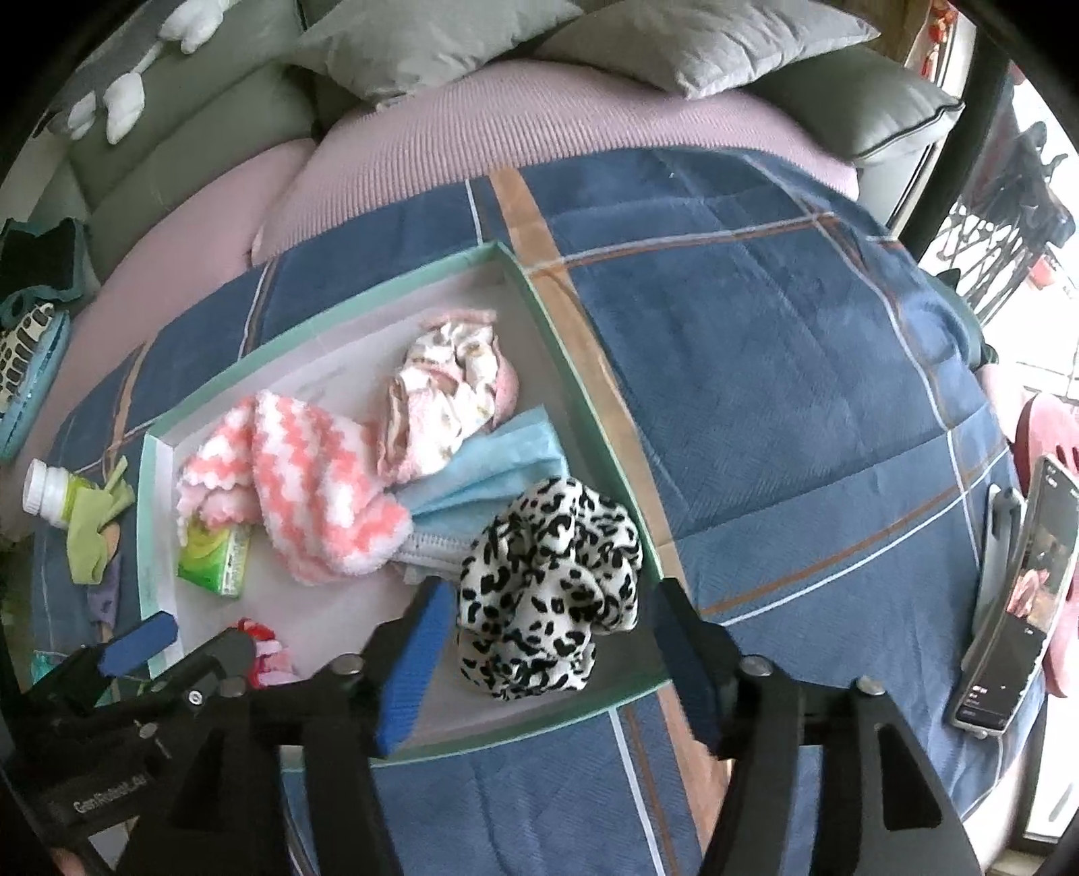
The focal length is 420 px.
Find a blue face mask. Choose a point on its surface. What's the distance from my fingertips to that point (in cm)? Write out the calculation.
Where the fingertips would meet: at (549, 589), depth ≈ 12.9 cm
Blue face mask: at (492, 477), depth ≈ 16.4 cm
Ahead = object depth - fingertip depth = 16.4 - 12.9 = 3.5 cm
Right of the fingertips ≈ -2.2 cm
Down from the fingertips ≈ -3.6 cm
Total distance = √(ahead² + right² + down²) = √(3.5² + (-2.2)² + (-3.6)²) = 5.5 cm
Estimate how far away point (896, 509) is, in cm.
15.0
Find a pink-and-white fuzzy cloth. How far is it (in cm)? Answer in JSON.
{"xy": [316, 473], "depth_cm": 14.6}
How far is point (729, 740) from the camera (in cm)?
6.1
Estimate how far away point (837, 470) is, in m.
0.160
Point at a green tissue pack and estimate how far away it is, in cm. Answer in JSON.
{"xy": [215, 559], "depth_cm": 16.1}
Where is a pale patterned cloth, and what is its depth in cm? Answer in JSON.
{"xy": [444, 391], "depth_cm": 16.7}
